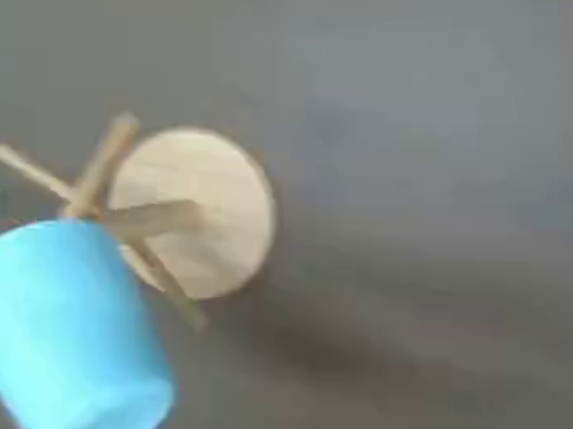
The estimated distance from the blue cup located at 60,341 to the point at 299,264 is 32.2 centimetres.
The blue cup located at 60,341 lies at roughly 27.0 centimetres from the camera.
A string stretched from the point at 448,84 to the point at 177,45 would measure 23.5 centimetres.
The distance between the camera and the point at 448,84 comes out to 53.8 centimetres.
